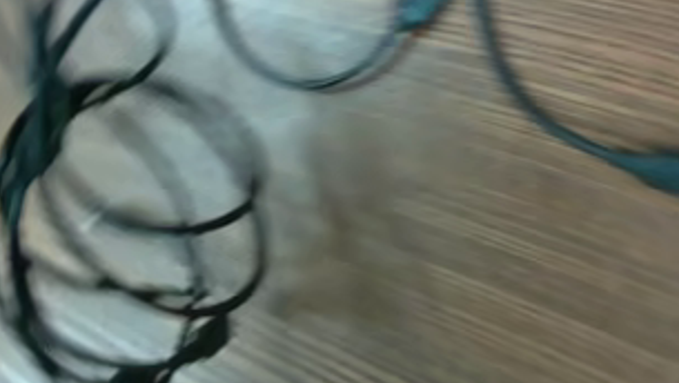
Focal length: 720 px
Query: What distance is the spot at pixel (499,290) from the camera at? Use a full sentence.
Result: The spot at pixel (499,290) sits 276 mm from the camera.
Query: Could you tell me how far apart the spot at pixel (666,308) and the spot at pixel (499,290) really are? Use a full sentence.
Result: distance from the spot at pixel (666,308) to the spot at pixel (499,290) is roughly 53 mm
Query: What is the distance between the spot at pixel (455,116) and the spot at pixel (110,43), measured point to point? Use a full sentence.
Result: The estimated distance from the spot at pixel (110,43) to the spot at pixel (455,116) is 172 mm.
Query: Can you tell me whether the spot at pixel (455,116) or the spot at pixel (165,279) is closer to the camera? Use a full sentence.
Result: Weighing the spot at pixel (455,116) against the spot at pixel (165,279) for camera distance, the nearer is the spot at pixel (455,116).
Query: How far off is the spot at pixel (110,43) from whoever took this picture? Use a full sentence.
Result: Looking through the camera, the spot at pixel (110,43) is about 341 mm away.
